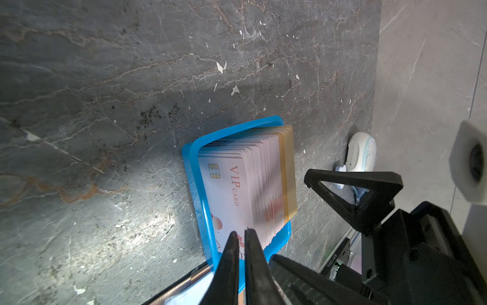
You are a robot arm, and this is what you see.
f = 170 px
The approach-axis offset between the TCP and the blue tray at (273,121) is 8 cm.
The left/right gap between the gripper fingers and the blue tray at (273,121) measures 3 cm to the right.
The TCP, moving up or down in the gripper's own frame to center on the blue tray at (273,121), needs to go 4 cm up.
